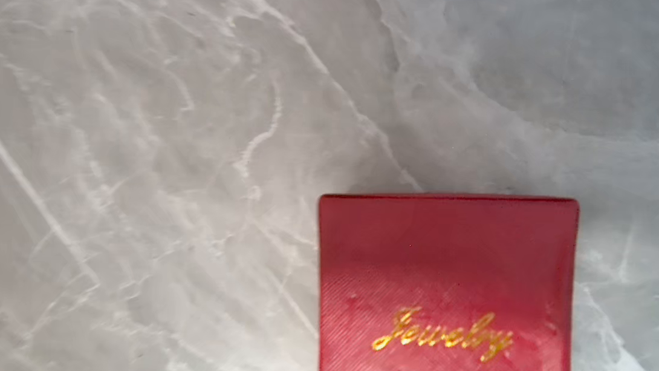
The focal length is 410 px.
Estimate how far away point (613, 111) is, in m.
0.161
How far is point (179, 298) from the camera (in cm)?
18.1
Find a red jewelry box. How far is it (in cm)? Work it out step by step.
Location: (447, 273)
Edge pixels: (320, 335), (570, 340)
Size in pixels = √((570 − 320)² + (340 − 335)²) = 250 px
Real size ≈ 8.2 cm
Depth = focal length × real size ÷ size in pixels = 410 × 8.2 ÷ 250 = 13.4 cm
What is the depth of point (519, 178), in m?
0.165
